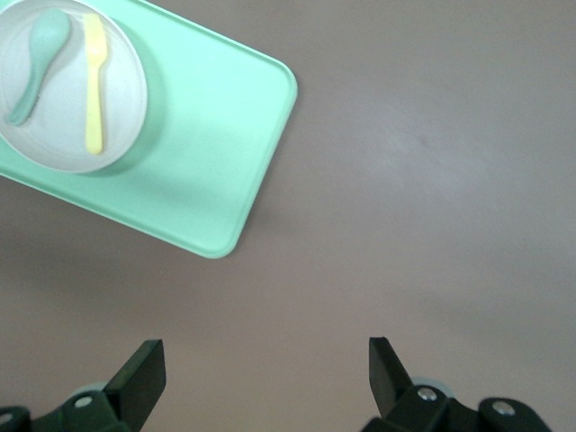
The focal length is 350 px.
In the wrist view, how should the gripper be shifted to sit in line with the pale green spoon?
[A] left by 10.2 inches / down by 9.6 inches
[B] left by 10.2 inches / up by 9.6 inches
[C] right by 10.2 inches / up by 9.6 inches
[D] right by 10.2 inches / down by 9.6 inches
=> B
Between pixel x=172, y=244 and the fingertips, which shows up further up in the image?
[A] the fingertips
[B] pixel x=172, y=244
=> B
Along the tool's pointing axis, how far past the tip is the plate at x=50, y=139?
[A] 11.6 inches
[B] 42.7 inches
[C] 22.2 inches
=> A
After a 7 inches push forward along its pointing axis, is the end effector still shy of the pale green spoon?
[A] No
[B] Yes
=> B
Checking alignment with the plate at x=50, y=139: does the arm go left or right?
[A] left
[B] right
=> A
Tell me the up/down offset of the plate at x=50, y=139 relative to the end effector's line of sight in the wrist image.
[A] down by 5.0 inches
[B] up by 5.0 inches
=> B
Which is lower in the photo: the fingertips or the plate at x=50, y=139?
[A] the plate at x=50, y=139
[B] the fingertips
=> B
